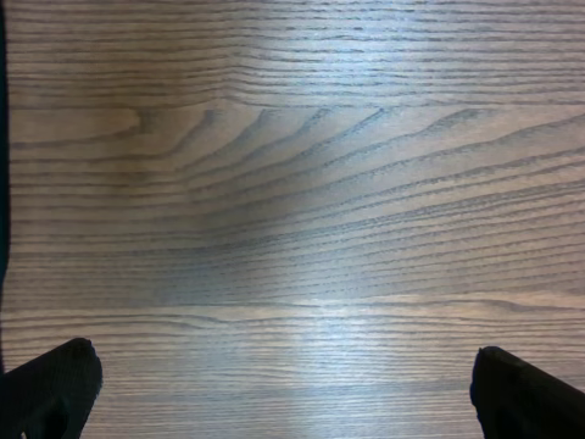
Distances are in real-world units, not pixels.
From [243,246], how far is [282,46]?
0.116m

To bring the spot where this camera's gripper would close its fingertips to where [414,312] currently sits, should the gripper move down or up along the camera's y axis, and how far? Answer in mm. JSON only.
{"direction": "down", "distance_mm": 29}

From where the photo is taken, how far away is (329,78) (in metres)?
0.213

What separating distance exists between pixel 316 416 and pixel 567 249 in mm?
209

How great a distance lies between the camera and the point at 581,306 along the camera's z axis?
0.276m

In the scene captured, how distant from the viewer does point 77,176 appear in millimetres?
221

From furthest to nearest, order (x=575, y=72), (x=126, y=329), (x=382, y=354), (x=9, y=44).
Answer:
(x=382, y=354) > (x=126, y=329) > (x=575, y=72) > (x=9, y=44)

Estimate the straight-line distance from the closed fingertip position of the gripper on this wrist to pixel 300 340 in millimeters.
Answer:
181

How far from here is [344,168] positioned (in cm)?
23.1

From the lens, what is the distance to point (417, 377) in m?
0.288

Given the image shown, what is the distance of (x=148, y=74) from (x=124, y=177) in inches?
2.28

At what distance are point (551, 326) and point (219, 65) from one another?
0.281 meters

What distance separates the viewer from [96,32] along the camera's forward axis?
0.647 feet

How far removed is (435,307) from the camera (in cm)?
26.8

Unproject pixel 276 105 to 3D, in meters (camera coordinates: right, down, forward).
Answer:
(-0.009, -0.062, 0.216)

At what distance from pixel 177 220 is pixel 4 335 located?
142mm

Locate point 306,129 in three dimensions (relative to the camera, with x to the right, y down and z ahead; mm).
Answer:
(8, -50, 221)

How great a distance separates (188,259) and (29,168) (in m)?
0.101

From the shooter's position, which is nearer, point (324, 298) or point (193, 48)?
point (193, 48)

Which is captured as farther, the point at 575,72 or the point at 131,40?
the point at 575,72

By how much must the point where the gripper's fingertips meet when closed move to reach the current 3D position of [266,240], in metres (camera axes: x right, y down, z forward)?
(-0.014, -0.021, 0.147)

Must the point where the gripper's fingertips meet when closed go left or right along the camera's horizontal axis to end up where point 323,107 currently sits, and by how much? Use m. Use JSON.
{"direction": "right", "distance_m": 0.019}

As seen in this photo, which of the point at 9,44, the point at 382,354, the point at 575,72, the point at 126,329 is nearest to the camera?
the point at 9,44

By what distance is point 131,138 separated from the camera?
216 mm

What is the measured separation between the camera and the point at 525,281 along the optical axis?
0.266 meters

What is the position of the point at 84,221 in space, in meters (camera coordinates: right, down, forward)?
(-0.122, 0.001, 0.230)

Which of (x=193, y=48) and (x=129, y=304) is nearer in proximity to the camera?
(x=193, y=48)
